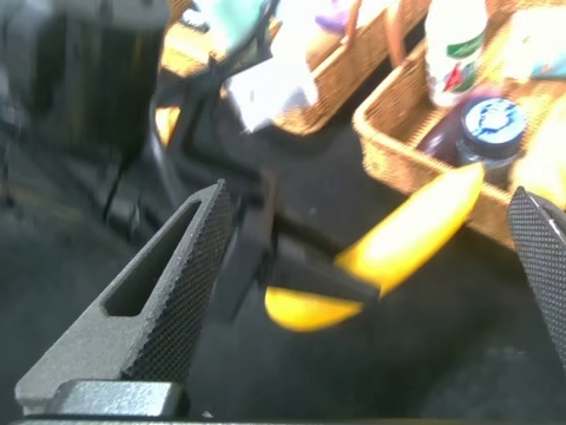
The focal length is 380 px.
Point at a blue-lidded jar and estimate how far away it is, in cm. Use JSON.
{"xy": [493, 122], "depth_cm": 29.6}
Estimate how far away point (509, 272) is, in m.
0.329
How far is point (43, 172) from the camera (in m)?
0.187
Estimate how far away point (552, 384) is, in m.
0.280
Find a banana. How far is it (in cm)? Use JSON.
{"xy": [383, 259], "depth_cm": 23.4}
